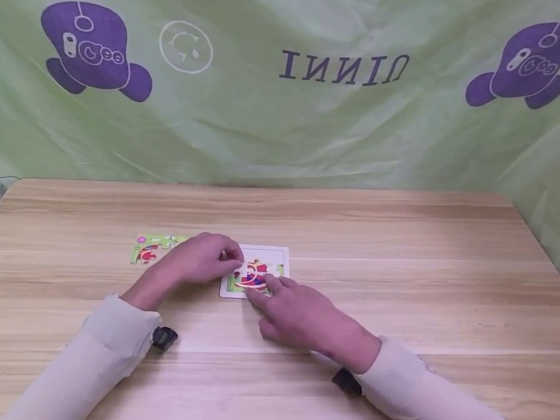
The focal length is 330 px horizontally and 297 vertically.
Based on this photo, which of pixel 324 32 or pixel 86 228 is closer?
pixel 324 32

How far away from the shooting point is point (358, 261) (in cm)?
58.2

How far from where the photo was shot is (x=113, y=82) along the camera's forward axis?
1.503ft

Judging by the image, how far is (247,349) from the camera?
45.6 cm

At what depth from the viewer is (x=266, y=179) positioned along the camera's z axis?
2.169 ft

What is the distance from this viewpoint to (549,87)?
554mm

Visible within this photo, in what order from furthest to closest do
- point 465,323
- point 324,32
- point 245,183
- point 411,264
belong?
1. point 245,183
2. point 411,264
3. point 465,323
4. point 324,32

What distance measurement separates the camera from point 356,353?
0.37m

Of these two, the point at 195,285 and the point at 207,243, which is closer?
the point at 207,243

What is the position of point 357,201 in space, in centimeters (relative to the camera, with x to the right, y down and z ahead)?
(15.6, -1.9, 69.3)

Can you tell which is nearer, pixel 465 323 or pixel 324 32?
pixel 324 32

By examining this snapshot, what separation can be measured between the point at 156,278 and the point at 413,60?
0.48 metres

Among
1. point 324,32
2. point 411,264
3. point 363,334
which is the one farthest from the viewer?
point 411,264

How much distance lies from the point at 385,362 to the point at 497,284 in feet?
1.09

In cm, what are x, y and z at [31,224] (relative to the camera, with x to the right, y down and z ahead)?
(-44.3, 2.8, 55.9)

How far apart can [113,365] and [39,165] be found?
1.566ft

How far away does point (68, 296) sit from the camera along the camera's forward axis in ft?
1.57

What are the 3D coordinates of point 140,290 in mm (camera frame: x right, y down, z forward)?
(-171, 109, 389)

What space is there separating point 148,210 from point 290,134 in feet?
0.99

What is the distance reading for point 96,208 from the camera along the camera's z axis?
0.60m

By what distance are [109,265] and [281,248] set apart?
0.29 meters

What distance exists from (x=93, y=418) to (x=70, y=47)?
1.690 ft

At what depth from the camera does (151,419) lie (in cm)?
38.1
